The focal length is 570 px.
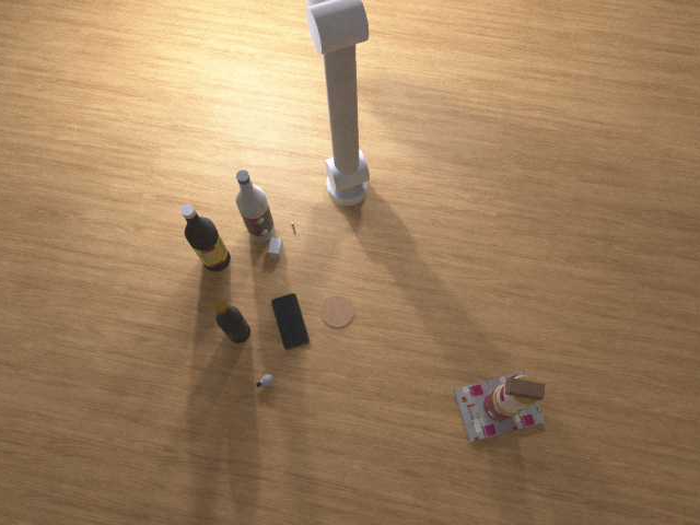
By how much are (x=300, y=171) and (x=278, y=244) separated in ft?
0.845

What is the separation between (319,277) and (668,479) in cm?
99.1

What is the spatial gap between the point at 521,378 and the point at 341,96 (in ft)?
2.368

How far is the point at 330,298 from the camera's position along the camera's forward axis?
1.529 metres

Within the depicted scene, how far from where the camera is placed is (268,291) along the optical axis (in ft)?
5.057

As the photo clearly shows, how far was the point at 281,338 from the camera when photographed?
148.5 centimetres

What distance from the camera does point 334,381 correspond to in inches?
57.17

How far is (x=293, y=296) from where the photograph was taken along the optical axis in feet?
5.009

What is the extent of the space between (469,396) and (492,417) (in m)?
0.075

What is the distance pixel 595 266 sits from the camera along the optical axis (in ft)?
5.126

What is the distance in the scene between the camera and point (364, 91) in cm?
178.1

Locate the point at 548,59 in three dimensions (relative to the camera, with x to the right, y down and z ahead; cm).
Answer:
(63.5, -65.0, 182.3)

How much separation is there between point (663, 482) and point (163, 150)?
1602 millimetres

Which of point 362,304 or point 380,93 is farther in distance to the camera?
point 380,93

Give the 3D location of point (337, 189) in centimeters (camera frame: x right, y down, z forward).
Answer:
(-3.4, -19.7, 154.6)

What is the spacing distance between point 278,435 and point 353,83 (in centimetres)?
85.2

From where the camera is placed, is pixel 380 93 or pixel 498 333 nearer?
pixel 498 333

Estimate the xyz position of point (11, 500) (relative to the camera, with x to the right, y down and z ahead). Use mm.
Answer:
(-801, 563, 1354)

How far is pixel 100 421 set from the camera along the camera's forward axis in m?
1.419

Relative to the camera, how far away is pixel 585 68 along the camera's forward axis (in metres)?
1.809
